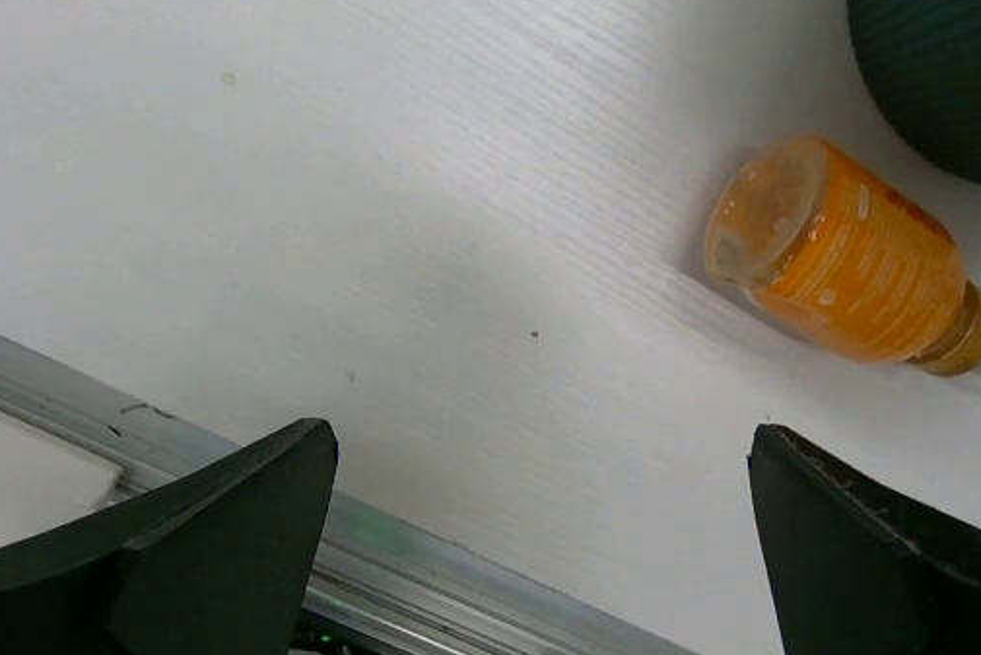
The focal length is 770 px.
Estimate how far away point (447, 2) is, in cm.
28.8
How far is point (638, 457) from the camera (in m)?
0.33
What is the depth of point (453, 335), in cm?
31.0
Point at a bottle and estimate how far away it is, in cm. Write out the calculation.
Position in the image: (824, 247)
Edges: (814, 340), (904, 199)
Size in the image = sqrt((904 - 814)**2 + (340 - 199)**2) = 167 px
Real size ~ 5.7 cm
Distance = focal length * real size / size in the image = 770 * 5.7 / 167 = 26.3 cm
